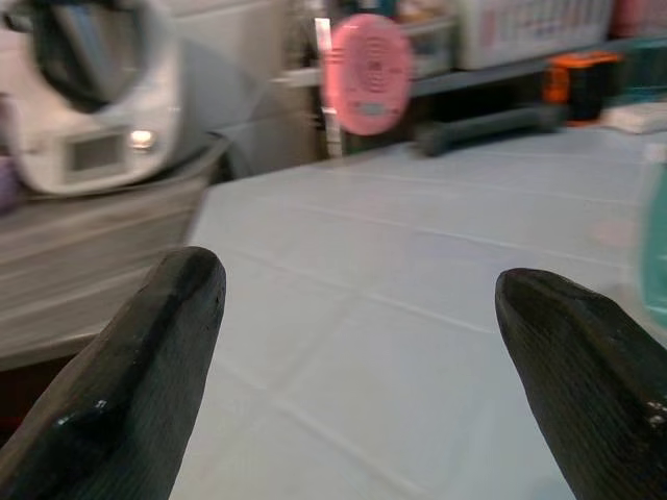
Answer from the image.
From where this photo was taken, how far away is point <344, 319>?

It's 29.6 centimeters away.

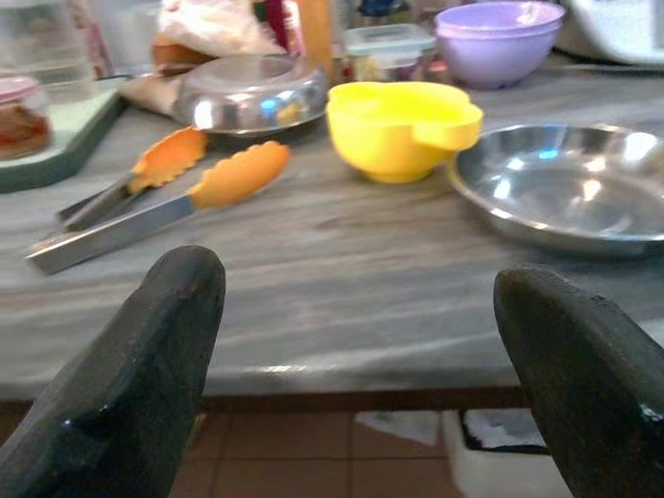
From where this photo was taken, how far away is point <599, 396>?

It's 6.6 centimeters away.

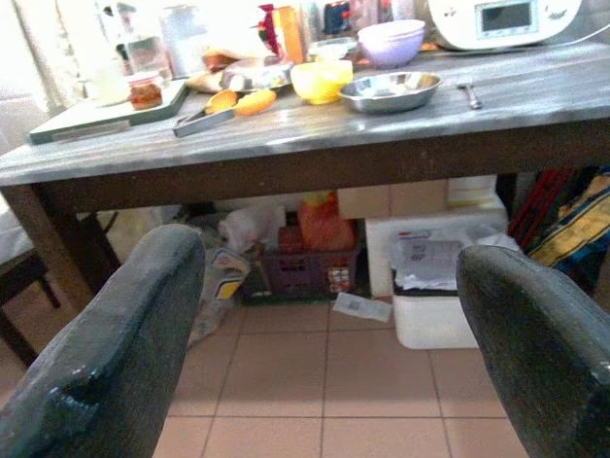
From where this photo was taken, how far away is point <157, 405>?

It's 7.3 centimeters away.

